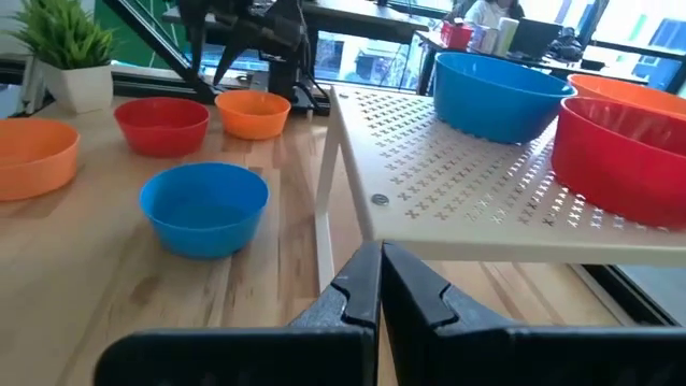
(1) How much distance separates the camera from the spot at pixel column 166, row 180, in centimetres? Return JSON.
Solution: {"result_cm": 35.9}
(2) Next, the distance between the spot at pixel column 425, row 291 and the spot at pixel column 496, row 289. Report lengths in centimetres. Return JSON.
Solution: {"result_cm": 33.6}
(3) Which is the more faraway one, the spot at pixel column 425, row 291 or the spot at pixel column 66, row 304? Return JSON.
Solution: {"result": "spot at pixel column 66, row 304"}
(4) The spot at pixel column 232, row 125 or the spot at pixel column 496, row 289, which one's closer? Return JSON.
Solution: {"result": "spot at pixel column 496, row 289"}
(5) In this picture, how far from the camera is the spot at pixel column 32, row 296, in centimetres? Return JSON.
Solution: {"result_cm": 27.4}
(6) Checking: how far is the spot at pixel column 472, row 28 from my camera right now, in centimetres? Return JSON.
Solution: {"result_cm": 229.8}
